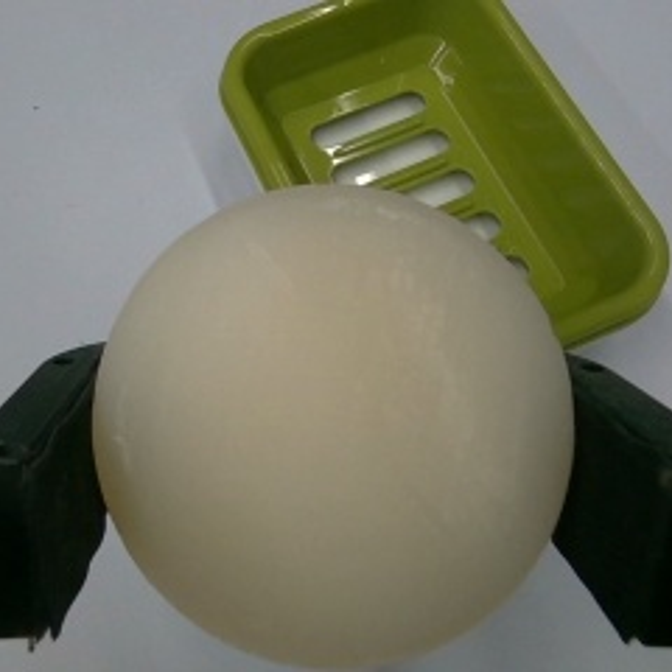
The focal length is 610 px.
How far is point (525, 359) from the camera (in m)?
0.073
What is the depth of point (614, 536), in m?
0.074
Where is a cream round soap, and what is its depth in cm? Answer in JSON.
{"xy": [334, 401], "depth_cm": 6.8}
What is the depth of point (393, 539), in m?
0.067
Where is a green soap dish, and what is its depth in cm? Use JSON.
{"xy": [390, 93], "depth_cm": 21.1}
